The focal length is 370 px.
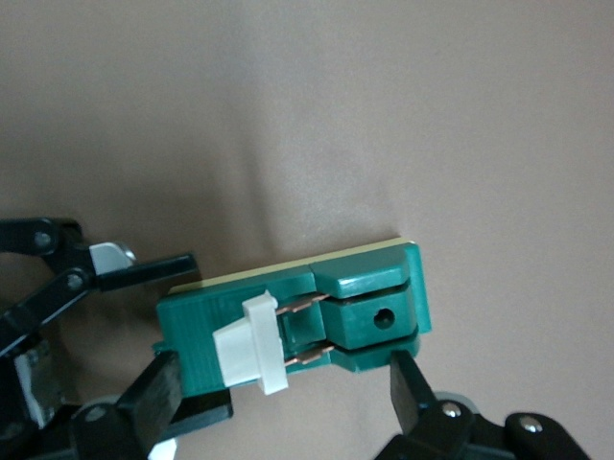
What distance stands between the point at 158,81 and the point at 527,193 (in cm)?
19.7

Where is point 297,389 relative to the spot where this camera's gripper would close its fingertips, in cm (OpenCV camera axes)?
(0.5, 2.3, 3.1)

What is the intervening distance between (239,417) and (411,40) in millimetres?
211

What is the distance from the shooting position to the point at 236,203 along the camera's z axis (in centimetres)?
18.0

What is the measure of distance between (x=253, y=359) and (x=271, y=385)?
1.3 centimetres

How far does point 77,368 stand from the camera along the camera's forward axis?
17.7cm

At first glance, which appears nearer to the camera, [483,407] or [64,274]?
[64,274]

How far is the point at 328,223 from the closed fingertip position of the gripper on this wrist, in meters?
0.07

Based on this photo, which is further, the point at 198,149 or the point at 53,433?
the point at 198,149

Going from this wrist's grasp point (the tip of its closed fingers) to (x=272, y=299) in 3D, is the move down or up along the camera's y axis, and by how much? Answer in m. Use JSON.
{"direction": "up", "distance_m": 0.034}

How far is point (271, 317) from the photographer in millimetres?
143

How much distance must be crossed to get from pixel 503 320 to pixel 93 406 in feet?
0.65

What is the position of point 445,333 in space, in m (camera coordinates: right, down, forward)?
(0.075, 0.056, 0.203)

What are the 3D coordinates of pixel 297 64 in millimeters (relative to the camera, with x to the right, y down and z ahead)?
(-6, -80, 177)

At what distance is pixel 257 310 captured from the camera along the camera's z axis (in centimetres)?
14.1

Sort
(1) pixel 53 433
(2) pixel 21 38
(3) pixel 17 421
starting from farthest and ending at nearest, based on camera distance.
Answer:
(2) pixel 21 38 → (3) pixel 17 421 → (1) pixel 53 433

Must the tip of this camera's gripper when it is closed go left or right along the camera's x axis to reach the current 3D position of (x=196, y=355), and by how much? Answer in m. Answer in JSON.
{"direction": "left", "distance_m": 0.037}

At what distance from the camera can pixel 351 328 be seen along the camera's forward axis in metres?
0.15

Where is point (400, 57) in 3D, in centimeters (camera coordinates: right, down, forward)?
(4.5, -8.7, 18.4)

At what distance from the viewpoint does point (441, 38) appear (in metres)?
0.19

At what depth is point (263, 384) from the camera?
14.6cm

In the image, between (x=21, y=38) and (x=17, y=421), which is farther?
(x=21, y=38)

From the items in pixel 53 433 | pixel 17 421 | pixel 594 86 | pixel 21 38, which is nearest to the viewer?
pixel 53 433

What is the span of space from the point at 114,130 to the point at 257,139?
6.5cm

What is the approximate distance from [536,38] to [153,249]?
223mm

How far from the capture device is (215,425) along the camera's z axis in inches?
7.51

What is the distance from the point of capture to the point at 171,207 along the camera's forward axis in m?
0.18
